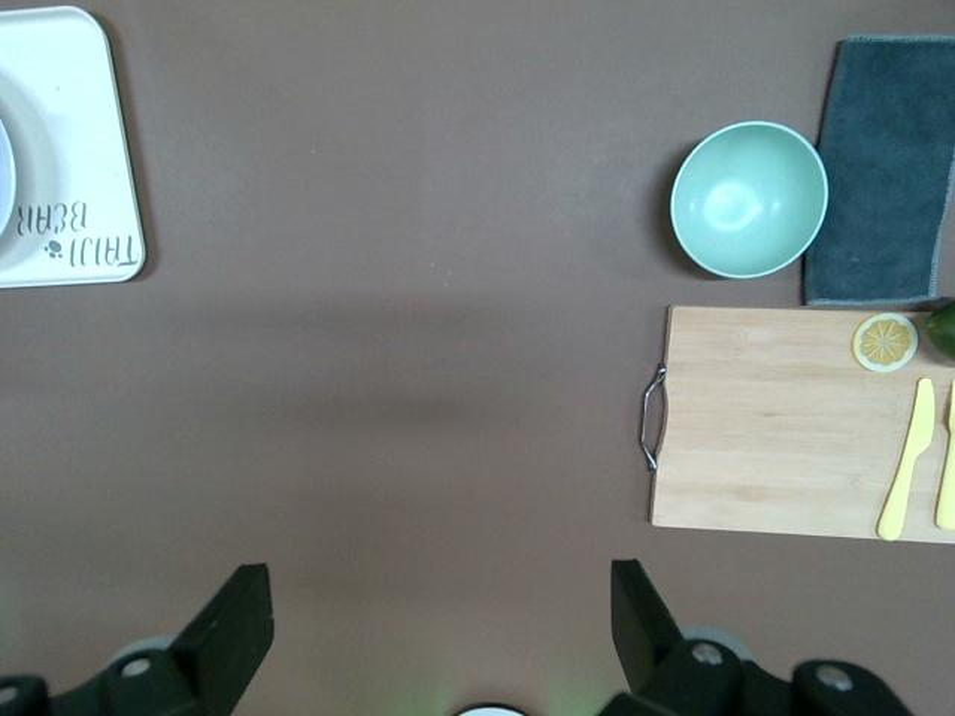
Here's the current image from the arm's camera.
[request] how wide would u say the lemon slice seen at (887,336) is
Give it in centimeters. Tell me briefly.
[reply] For the lemon slice seen at (887,336), the width is 6.0 cm.
